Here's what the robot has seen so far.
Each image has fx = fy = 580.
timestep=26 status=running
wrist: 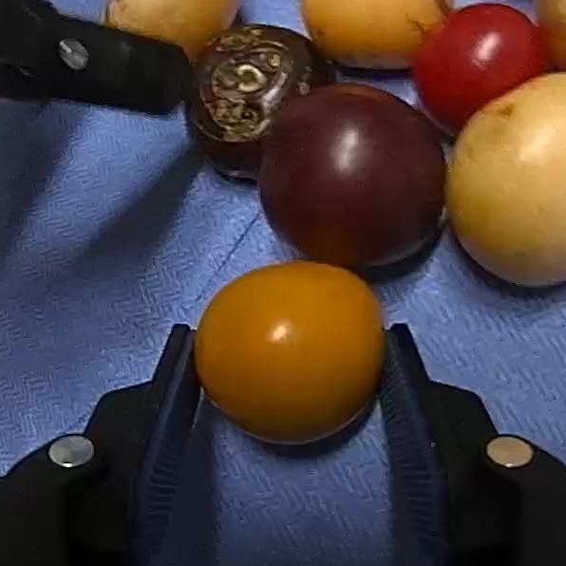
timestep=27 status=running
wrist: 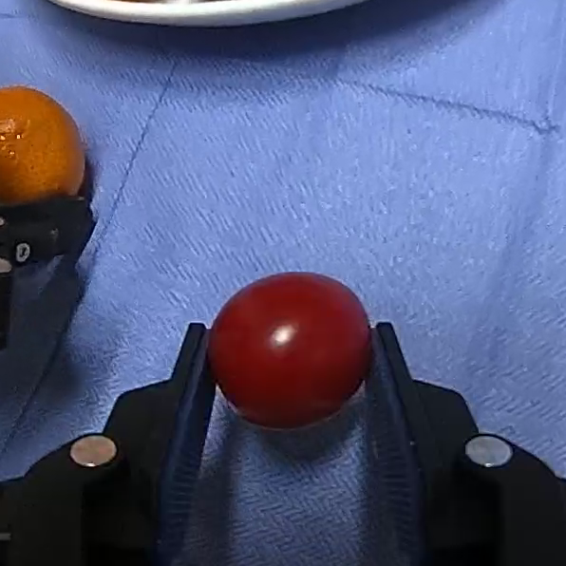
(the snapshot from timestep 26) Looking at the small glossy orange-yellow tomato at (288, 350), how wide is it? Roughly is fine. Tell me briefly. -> Probably around 4 centimeters.
